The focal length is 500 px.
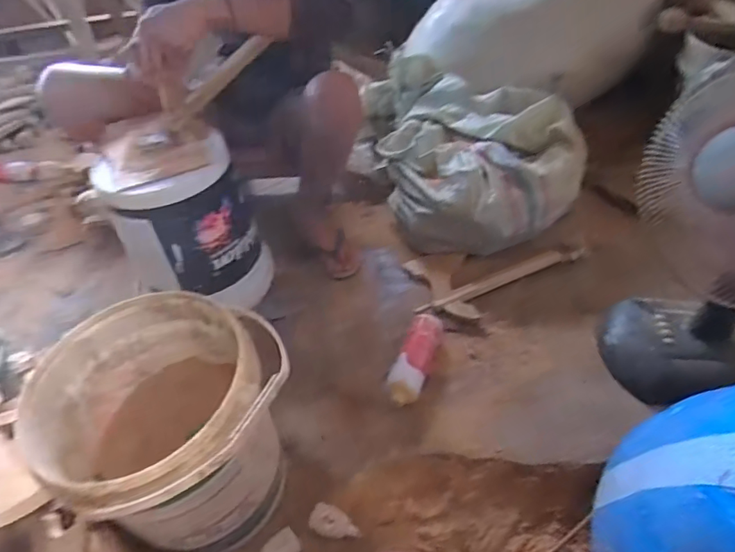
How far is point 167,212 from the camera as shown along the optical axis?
93.7 cm

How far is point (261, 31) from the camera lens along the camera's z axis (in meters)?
0.957

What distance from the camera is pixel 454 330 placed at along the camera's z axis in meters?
1.053

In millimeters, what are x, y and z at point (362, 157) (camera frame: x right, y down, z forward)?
(-14, -352, 1488)

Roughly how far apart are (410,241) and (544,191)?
13.06 inches

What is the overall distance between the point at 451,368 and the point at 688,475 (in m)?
0.532

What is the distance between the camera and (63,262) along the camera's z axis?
1374 millimetres

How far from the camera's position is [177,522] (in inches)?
26.74

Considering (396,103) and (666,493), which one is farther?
(396,103)

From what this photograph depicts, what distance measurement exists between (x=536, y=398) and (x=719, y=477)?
1.591 feet

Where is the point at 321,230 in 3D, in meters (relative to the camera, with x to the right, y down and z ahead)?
(-0.134, -0.130, 1.438)

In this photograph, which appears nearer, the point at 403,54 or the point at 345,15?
the point at 403,54

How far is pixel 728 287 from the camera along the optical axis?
29.28 inches

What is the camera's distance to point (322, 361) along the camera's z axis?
2.982ft

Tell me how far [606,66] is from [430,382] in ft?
3.252

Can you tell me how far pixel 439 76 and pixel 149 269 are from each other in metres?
0.858

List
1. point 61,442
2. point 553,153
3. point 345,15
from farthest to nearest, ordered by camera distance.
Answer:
point 345,15
point 553,153
point 61,442

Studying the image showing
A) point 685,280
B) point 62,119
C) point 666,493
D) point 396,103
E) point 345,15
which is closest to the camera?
point 666,493

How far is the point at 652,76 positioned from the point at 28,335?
158.0 centimetres

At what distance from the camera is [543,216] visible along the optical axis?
110.2 cm

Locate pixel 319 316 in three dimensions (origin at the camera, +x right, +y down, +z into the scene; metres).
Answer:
(-0.111, 0.093, 1.160)

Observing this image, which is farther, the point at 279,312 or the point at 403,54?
the point at 403,54

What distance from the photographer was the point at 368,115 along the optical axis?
4.841 feet
